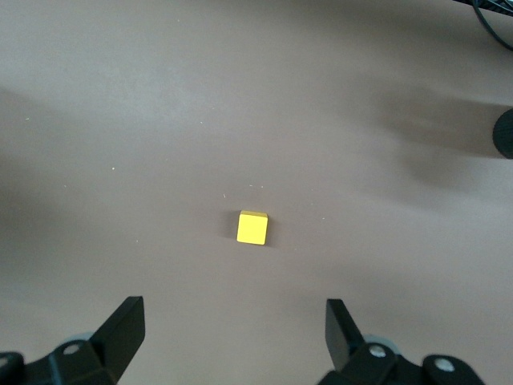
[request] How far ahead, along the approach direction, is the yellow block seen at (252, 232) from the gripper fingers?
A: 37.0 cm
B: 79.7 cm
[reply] A
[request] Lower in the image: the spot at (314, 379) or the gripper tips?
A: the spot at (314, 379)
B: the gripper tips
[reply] A
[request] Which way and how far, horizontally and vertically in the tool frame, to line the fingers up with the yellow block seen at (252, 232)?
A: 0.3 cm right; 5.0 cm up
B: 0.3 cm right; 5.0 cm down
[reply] B
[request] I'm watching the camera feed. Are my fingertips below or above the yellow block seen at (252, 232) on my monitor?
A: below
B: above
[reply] A
